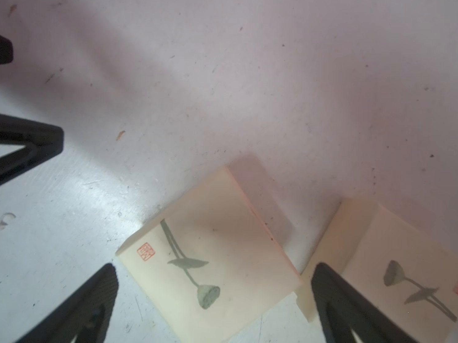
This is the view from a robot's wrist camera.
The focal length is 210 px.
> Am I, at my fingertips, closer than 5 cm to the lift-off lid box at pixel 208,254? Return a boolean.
true
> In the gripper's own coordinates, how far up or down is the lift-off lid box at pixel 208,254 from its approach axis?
down: 2.4 cm
